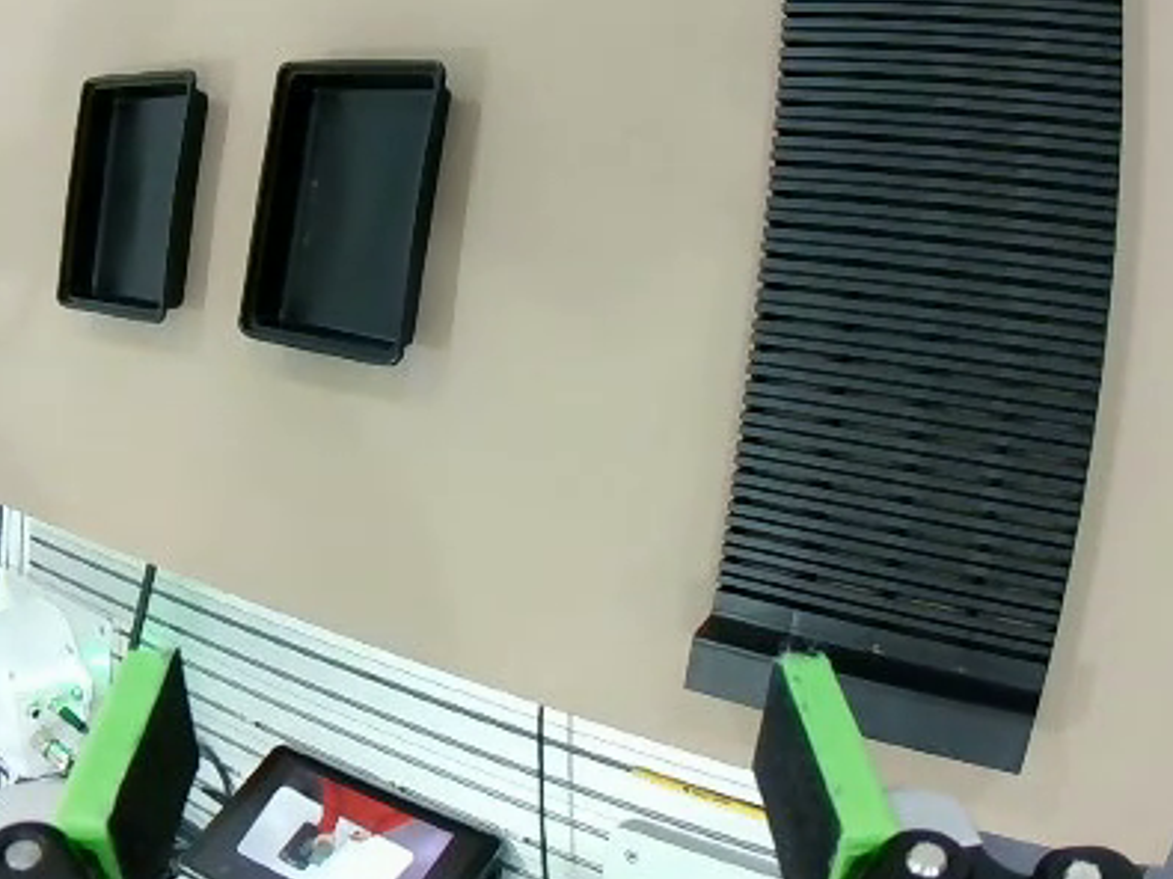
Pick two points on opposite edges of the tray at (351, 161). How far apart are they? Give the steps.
Actual span ≈ 19.2 cm
Edge pixels: (322, 353), (366, 62)
Span in the image = √((366 - 322)² + (353 - 62)²) = 294 px
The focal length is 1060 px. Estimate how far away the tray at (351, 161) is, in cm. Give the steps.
Depth = focal length · actual span / span in the image = 1060 · 19.2 / 294 = 69.2 cm
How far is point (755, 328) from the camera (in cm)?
52.8
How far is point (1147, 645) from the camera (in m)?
0.43
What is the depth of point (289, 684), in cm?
92.3
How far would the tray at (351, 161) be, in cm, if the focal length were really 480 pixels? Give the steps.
Depth = focal length · actual span / span in the image = 480 · 19.2 / 294 = 31.3 cm
